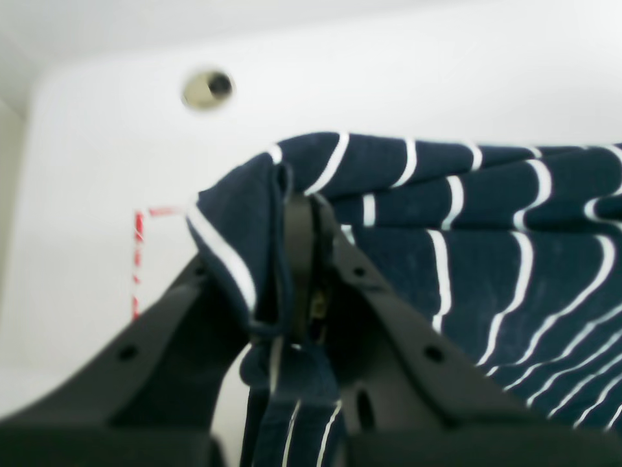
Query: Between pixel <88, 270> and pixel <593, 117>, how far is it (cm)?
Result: 52.8
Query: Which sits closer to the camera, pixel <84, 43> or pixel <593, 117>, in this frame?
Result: pixel <593, 117>
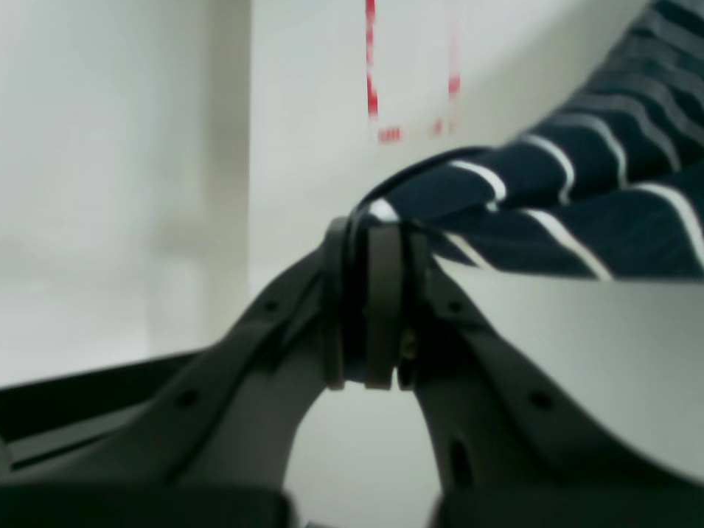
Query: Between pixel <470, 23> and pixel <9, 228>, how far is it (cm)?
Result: 45.8
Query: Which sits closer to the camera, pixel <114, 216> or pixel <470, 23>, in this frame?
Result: pixel <470, 23>
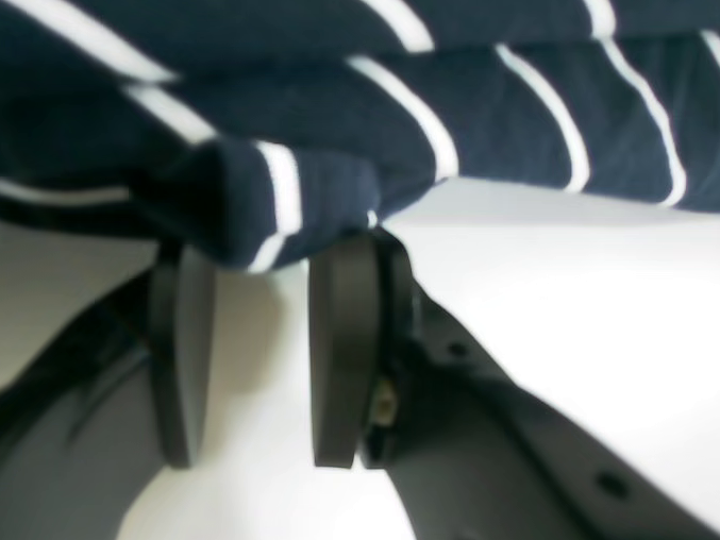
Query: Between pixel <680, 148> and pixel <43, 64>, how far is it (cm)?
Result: 13.7
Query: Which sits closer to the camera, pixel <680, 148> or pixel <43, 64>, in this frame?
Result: pixel <43, 64>
